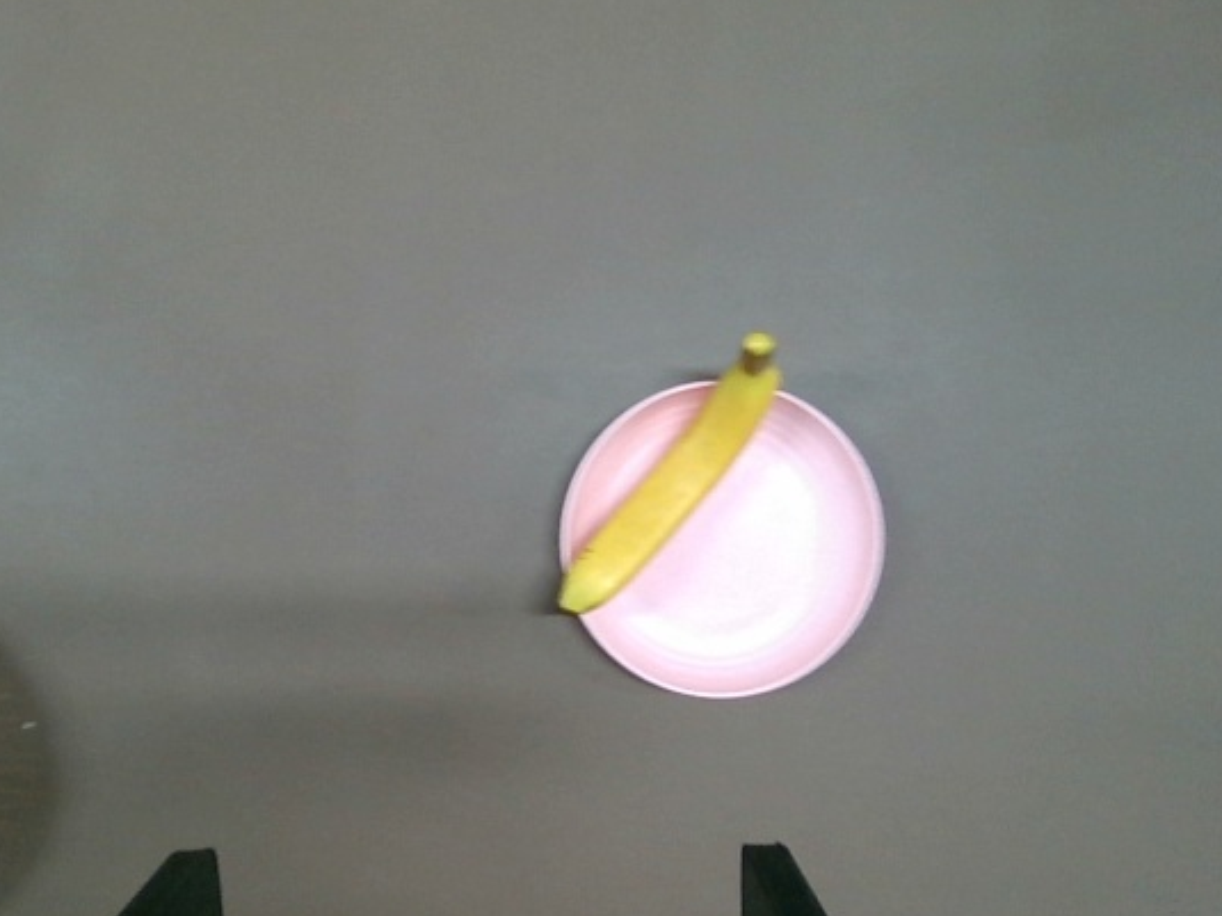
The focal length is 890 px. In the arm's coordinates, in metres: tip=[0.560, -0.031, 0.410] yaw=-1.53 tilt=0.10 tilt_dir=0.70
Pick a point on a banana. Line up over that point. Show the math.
Banana: at (688, 469)
Where the gripper would land: (555, 605)
Offset right in the image ≈ 0.082 m
Offset up in the image ≈ 0.085 m
Image right, in the arm's axes = (cos(yaw), sin(yaw)) = (cos(-1.53), sin(-1.53)) = (0.041, -0.999)
Image up, in the arm's axes = (-sin(yaw), cos(yaw)) = (0.999, 0.041)
Move = offset right × image right + offset up × image up = 0.082 × (0.041, -0.999) + 0.085 × (0.999, 0.041) = (0.088, -0.078) m
New position = tip + move = (0.560, -0.031) + (0.088, -0.078) = (0.648, -0.109) m
Distance to move = √(0.088² + (-0.078)²) = 0.118 m
Lined up before the move (within 0.02 m)? 0.118 ≥ 0.02, so no
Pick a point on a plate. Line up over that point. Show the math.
Plate: at (759, 588)
Where the gripper would land: (555, 605)
Offset right in the image ≈ 0.132 m
Offset up in the image ≈ 0.010 m
Image right, in the arm's axes = (cos(yaw), sin(yaw)) = (cos(-1.53), sin(-1.53)) = (0.041, -0.999)
Image up, in the arm's axes = (-sin(yaw), cos(yaw)) = (0.999, 0.041)
Move = offset right × image right + offset up × image up = 0.132 × (0.041, -0.999) + 0.010 × (0.999, 0.041) = (0.015, -0.131) m
New position = tip + move = (0.560, -0.031) + (0.015, -0.131) = (0.575, -0.162) m
Distance to move = √(0.015² + (-0.131)²) = 0.132 m
Lined up before the move (within 0.02 m)? 0.132 ≥ 0.02, so no
